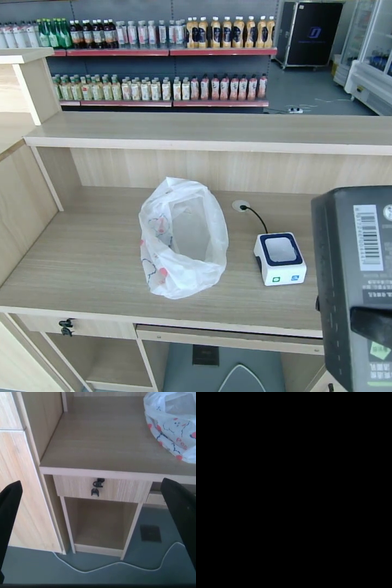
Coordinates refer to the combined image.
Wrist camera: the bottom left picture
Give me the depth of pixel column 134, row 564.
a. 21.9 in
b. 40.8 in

b. 40.8 in

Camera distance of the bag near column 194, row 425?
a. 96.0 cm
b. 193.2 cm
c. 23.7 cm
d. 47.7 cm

d. 47.7 cm

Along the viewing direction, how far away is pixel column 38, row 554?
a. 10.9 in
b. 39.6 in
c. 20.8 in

b. 39.6 in

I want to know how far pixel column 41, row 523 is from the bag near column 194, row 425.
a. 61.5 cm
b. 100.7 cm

a. 61.5 cm

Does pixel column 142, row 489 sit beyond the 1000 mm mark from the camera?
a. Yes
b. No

b. No

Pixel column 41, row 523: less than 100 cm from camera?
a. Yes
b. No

a. Yes

